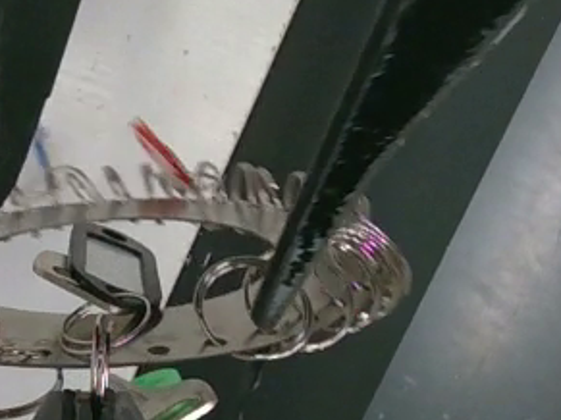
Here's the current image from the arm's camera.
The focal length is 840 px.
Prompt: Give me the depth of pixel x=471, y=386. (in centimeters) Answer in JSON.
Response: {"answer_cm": 48.4}

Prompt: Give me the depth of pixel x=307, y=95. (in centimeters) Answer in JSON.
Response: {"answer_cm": 43.5}

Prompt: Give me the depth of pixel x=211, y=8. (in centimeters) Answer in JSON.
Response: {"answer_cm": 41.6}

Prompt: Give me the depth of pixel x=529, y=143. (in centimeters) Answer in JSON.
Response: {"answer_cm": 47.5}

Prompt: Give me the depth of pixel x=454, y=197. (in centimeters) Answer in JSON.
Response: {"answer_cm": 46.5}

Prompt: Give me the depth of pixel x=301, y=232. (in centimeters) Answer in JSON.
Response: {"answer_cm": 13.8}

